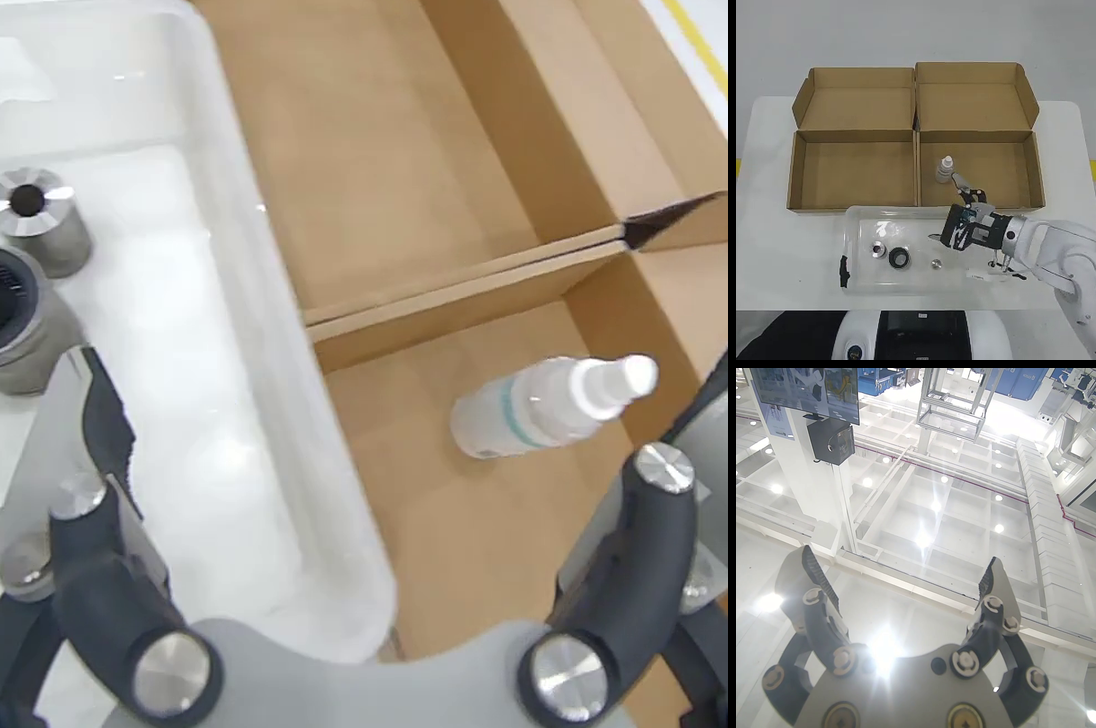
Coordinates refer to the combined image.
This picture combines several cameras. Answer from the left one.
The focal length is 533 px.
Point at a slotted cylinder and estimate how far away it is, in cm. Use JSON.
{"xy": [38, 220], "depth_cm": 24.4}
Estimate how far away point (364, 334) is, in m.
0.264
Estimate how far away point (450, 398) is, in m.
0.323
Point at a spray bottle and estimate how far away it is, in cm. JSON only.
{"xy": [535, 415], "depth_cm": 23.6}
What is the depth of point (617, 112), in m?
0.420
